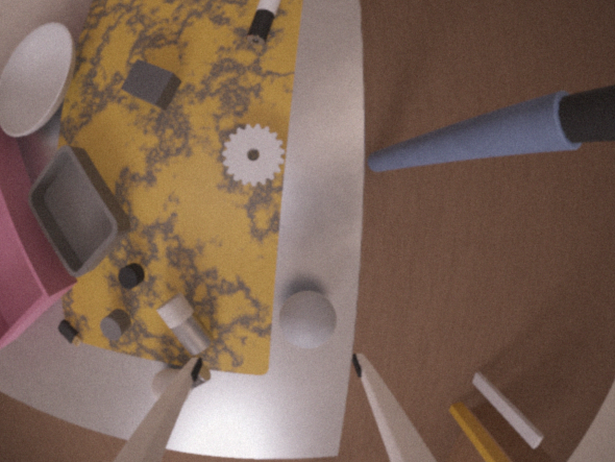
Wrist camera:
### Need depth of the cap at <130, 275> from the camera. (Unit: m) Digits only.
0.261

### Need depth of the gear at <248, 144> from the camera. (Unit: m) Digits only.
0.263

### Need depth of the block at <151, 83> from the camera. (Unit: m) Digits only.
0.230

### Need depth of the ball at <308, 319> from the camera. (Unit: m) Digits only.
0.249

### Need depth of the tray at <77, 211> from the camera. (Unit: m) Digits only.
0.262

### Need depth of the point at <580, 178> from the camera. (Unit: m) Digits only.
1.363

### distance from camera to the battery at <186, 323> (m)? Digits only.
0.264

